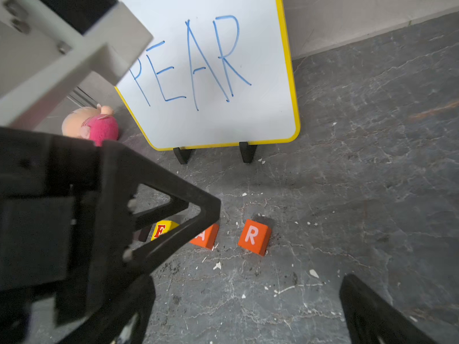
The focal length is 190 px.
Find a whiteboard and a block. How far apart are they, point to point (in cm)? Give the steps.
Whiteboard: at (201, 97), depth ≈ 26.8 cm
Block: at (257, 232), depth ≈ 21.7 cm
Gap in the image plane ≈ 17.7 cm
Depth gap = 26.8 - 21.7 = 5.1 cm
Distance = √(gap in the image plane² + depth gap²) = √(17.7² + 5.1²) = 18.4 cm
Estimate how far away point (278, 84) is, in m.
0.22
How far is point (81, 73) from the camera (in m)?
0.09
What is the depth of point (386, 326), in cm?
6.4
